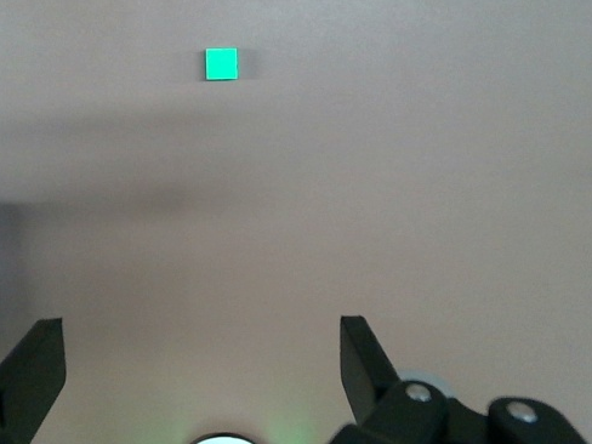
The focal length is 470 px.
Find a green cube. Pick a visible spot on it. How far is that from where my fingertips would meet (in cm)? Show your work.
Where the fingertips would meet: pixel (202, 325), depth ≈ 16.4 cm
Green cube: pixel (220, 63), depth ≈ 54.8 cm
Ahead = object depth - fingertip depth = 54.8 - 16.4 = 38.4 cm
Right of the fingertips ≈ -0.5 cm
Down from the fingertips ≈ -16.6 cm
Total distance = √(ahead² + right² + down²) = √(38.4² + (-0.5)² + (-16.6)²) = 41.8 cm
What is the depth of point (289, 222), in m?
0.61
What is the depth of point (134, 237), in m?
0.62
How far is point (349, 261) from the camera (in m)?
0.62
